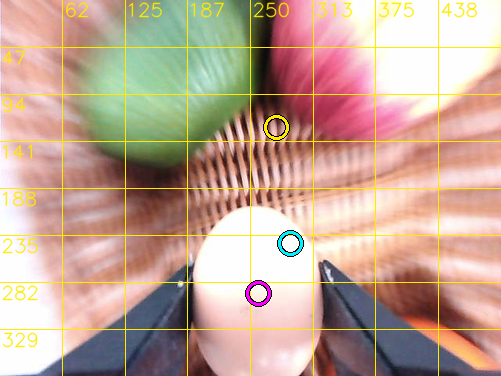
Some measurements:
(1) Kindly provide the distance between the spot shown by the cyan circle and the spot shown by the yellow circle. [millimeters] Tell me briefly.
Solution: Estimated: 90 millimetres.
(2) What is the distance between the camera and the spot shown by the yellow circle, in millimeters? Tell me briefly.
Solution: About 181 millimetres.
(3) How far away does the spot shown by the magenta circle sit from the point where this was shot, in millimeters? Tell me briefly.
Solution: Estimated at 96 millimetres.
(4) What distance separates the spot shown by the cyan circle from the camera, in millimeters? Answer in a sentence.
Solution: That's 105 millimetres.
